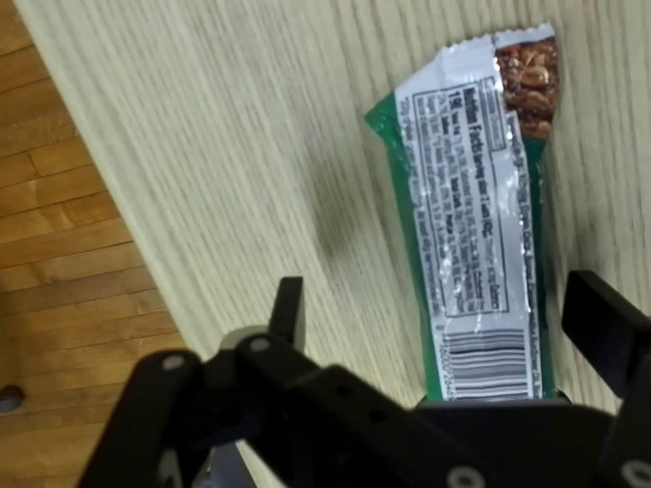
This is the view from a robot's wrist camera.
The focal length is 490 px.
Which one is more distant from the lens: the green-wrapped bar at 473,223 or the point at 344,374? The green-wrapped bar at 473,223.
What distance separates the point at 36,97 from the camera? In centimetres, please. 98.7 centimetres.
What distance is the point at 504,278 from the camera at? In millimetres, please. 143 millimetres.
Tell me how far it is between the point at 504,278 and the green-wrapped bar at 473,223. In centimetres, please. 2.0 centimetres.
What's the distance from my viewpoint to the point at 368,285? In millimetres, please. 181 millimetres.
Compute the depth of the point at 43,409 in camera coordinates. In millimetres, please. 1375 millimetres.
